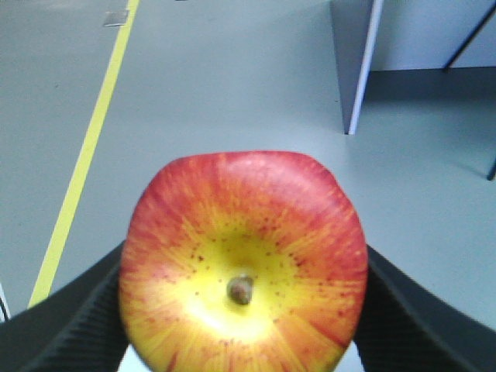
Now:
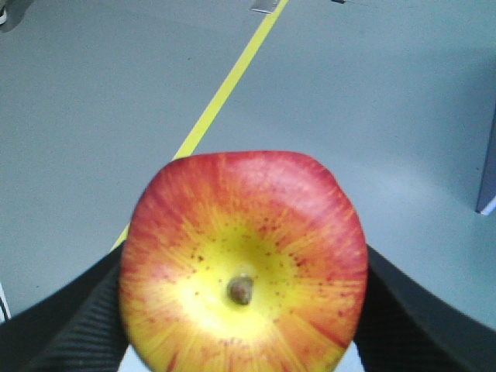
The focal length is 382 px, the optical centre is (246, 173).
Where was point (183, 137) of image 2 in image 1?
[75, 159]
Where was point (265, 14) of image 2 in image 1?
[119, 26]
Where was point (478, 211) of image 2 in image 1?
[347, 133]
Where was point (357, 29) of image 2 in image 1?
[206, 19]
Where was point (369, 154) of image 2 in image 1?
[250, 118]
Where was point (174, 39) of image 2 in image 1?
[35, 72]
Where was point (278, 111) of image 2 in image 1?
[160, 108]
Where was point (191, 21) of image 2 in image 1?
[46, 51]
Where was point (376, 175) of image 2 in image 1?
[261, 133]
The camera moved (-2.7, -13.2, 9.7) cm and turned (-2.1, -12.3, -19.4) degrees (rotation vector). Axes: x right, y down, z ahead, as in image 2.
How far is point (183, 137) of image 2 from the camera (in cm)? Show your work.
In image 1: (75, 159)
Lens distortion: small
Without the rotation = (75, 159) rotated by (2.1, 12.3, 19.4) degrees = (180, 107)
Shift in y = 107 - 137 = -30 px
Pixels from centre = 107 - 173 = -66 px
Depth = (focal length · move down - pixels from centre · move ahead) / shift = (382 · (-13.2) - (-66) · 9.7) / (-30) = (-5042.4 - (-640.2)) / (-30) = -4402.2 / (-30) = 146.7 cm
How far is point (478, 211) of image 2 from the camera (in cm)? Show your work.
In image 1: (347, 133)
Lens distortion: small
Without the rotation = (347, 133) rotated by (2.1, 12.3, 19.4) degrees = (452, 169)
Shift in y = 169 - 211 = -42 px
Pixels from centre = 169 - 173 = -4 px
Depth = (focal length · move down - pixels from centre · move ahead) / shift = (382 · (-13.2) - (-4) · 9.7) / (-42) = (-5042.4 - (-38.8)) / (-42) = -5003.6 / (-42) = 119.1 cm
